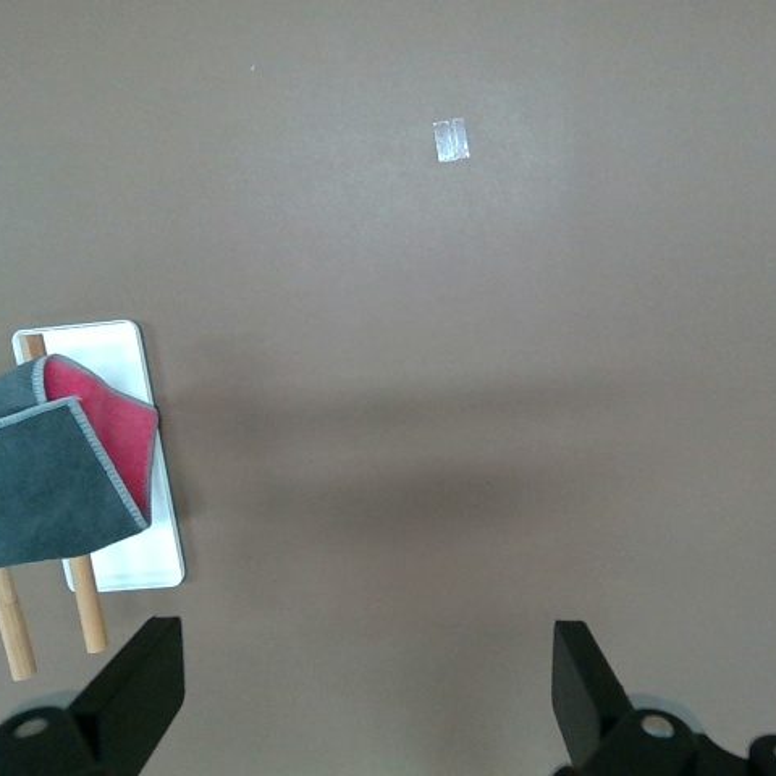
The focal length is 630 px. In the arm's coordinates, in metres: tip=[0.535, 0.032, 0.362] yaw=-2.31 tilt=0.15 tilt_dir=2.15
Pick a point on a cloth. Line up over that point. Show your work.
Cloth: pixel (41, 453)
Where the gripper would land: (414, 366)
Offset right in the picture ≈ -0.251 m
Offset up in the picture ≈ -0.034 m
Picture right, in the arm's axes = (cos(yaw), sin(yaw)) = (cos(-2.31), sin(-2.31)) = (-0.674, -0.739)
Picture up, in the arm's axes = (-sin(yaw), cos(yaw)) = (0.739, -0.674)
Move = offset right × picture right + offset up × picture up = -0.251 × (-0.674, -0.739) + (-0.034) × (0.739, -0.674) = (0.144, 0.208) m
New position = tip + move = (0.535, 0.032) + (0.144, 0.208) = (0.679, 0.240) m
Distance to move = √(0.144² + 0.208²) = 0.253 m
Lined up before moving (within 0.02 m)? 0.253 ≥ 0.02, so no
